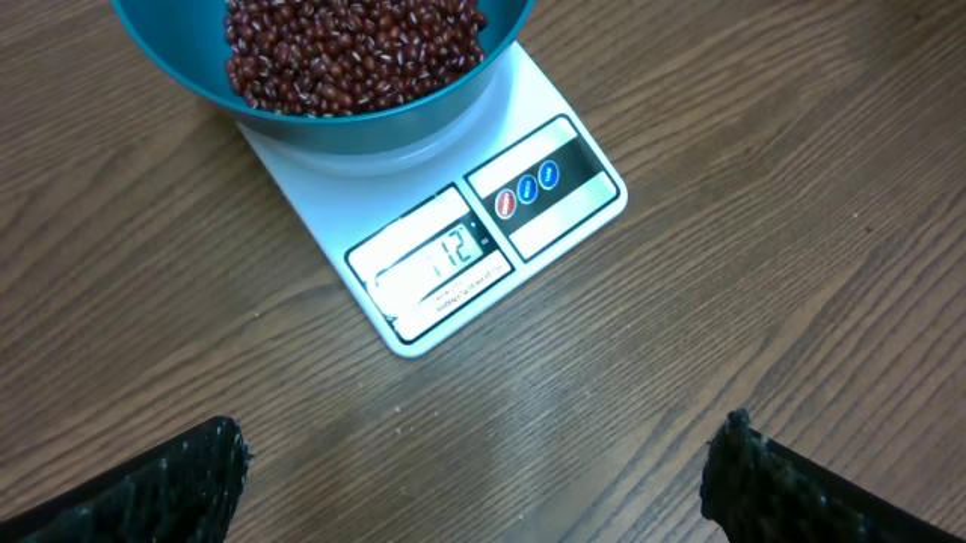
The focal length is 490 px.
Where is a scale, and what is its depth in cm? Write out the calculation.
Pixel: (441, 217)
Edges: (322, 248), (554, 88)
Apparent span = sqrt((554 - 322)**2 + (248 - 88)**2) = 282 px
Actual span ~ 15.1 cm
Depth = focal length * actual span / apparent span = 490 * 15.1 / 282 = 26.2 cm
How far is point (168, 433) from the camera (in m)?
0.23
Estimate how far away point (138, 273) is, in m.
0.25
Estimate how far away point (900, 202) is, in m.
0.29
